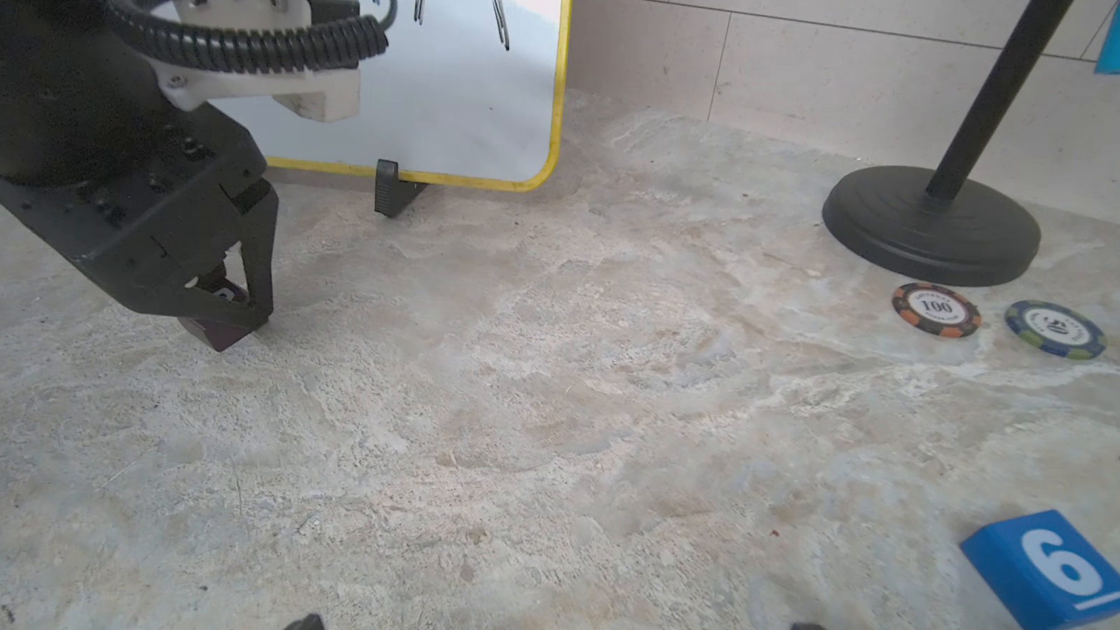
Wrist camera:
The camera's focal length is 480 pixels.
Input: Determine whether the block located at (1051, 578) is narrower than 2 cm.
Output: No
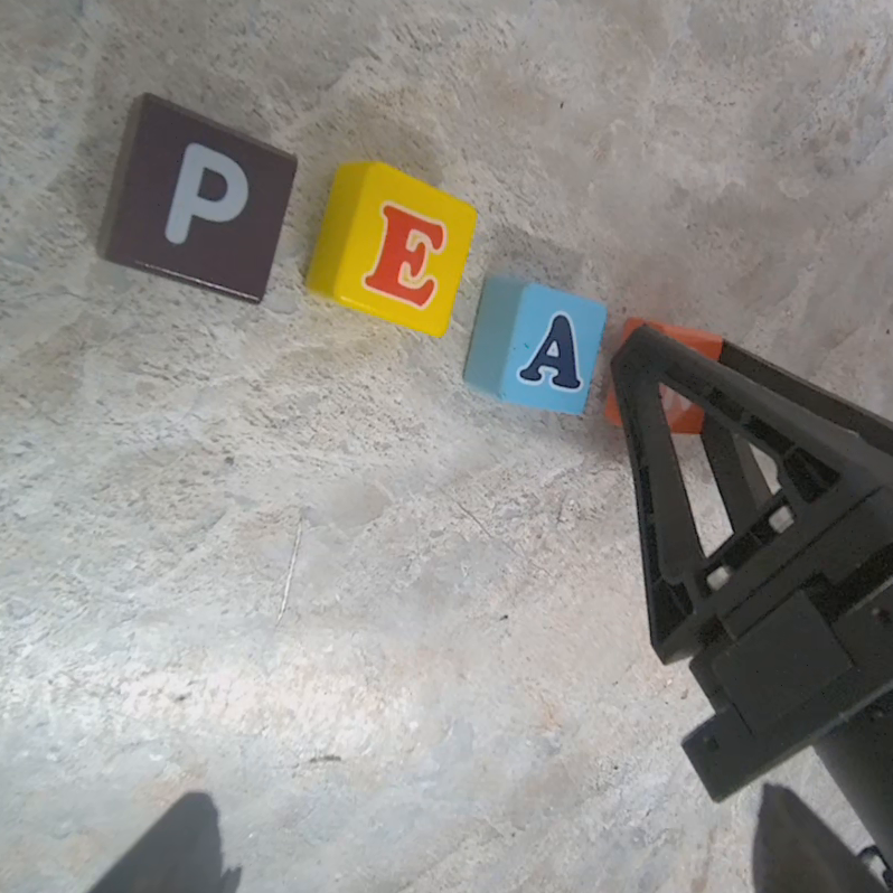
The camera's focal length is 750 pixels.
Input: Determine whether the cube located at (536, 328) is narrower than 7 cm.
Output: Yes
